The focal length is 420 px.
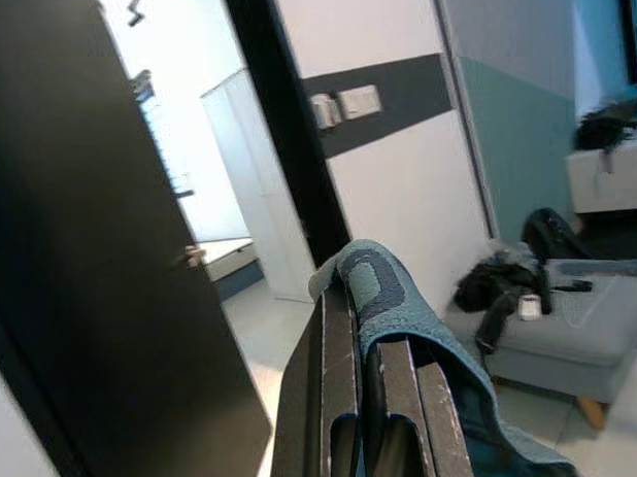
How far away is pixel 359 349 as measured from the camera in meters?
0.075

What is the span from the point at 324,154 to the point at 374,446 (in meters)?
1.017

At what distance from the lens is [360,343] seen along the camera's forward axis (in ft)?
0.249

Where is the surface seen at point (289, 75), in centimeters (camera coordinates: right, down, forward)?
(-7.2, -39.7, 101.1)

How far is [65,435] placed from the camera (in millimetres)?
737

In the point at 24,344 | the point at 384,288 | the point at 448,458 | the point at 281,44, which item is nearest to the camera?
the point at 448,458

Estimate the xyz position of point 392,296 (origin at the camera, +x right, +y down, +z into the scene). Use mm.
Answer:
(15, 12, 84)

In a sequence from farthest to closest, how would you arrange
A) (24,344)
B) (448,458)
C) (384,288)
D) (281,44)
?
(281,44), (24,344), (384,288), (448,458)

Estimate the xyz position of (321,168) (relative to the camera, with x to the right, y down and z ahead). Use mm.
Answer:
(6, -179, 1059)

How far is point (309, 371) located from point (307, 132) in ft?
3.305

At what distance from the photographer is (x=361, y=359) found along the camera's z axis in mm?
73

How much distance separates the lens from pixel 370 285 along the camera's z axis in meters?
0.087

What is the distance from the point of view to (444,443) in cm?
6.4

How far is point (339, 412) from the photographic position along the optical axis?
66 mm

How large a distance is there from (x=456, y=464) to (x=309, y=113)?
1.026 meters

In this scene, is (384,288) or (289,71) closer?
(384,288)

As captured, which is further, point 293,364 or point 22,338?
point 22,338

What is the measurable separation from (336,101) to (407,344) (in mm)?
1073

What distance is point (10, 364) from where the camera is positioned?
67.7 centimetres

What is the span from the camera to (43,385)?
722 millimetres

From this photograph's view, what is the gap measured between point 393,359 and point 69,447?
879 mm

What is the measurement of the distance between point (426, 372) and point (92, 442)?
3.004ft

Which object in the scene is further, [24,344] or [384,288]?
[24,344]
